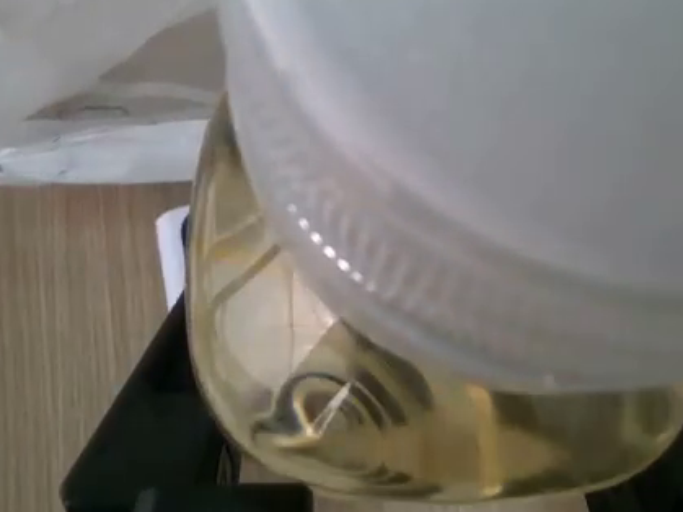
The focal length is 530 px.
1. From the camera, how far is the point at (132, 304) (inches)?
10.6 inches, roughly.
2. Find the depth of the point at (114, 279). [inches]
That's 10.8 inches.
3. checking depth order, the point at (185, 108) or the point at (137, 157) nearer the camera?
Looks like the point at (137, 157).
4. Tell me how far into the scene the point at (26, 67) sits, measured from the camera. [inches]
10.5 inches from the camera.
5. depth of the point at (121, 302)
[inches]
About 10.6 inches from the camera.
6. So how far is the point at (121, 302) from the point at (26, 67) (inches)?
Somewhere around 5.0 inches.
